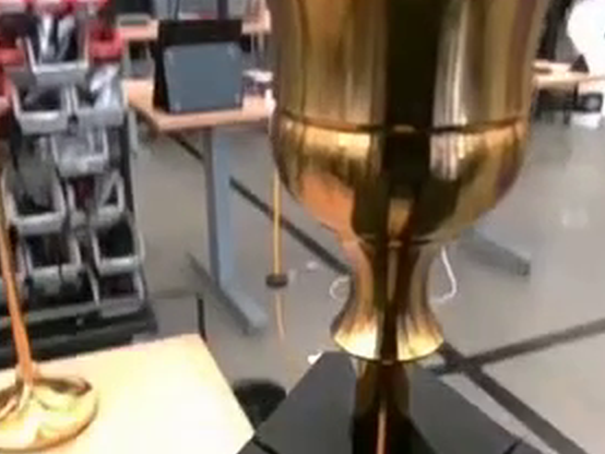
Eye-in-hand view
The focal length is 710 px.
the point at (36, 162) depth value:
205.5 centimeters.
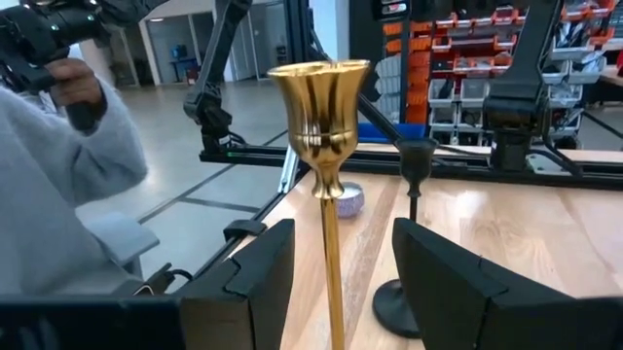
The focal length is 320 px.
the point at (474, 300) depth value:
6.1 centimeters.
